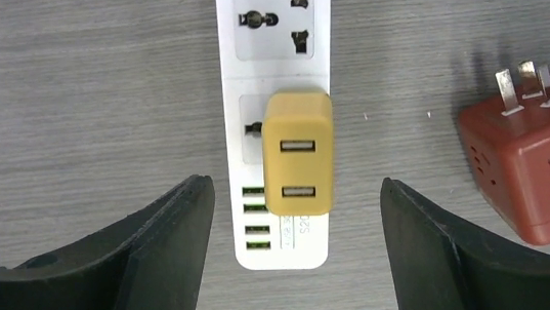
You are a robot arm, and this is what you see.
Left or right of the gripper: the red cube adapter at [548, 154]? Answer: right
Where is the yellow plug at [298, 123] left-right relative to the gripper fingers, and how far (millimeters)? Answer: right: 1 mm
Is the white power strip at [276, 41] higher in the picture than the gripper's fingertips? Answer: yes
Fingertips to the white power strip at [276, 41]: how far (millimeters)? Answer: ~65 mm
